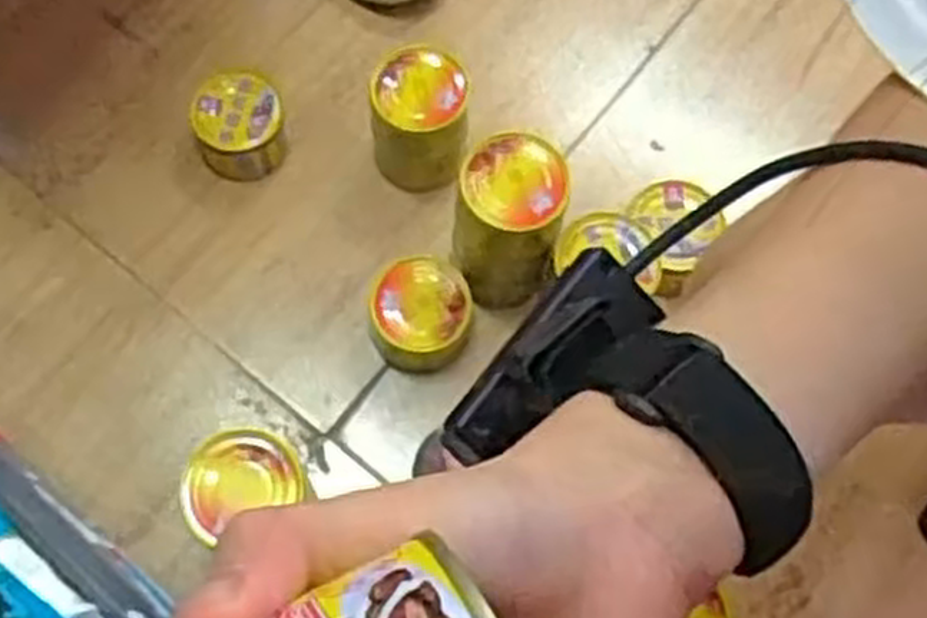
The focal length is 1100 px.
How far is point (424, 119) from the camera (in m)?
0.796
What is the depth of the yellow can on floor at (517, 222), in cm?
77.1
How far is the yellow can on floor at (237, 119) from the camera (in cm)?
86.8
